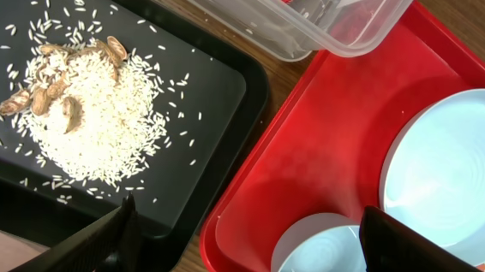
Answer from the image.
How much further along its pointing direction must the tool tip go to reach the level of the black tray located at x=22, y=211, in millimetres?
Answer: 84 millimetres
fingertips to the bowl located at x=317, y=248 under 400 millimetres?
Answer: Yes
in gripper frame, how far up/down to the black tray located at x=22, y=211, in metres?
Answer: Down: 0.078 metres
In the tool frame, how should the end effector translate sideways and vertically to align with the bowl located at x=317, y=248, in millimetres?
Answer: Right: 66 millimetres, then down: 159 millimetres
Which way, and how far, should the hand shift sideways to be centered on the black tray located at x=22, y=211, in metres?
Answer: Left: 0.170 metres
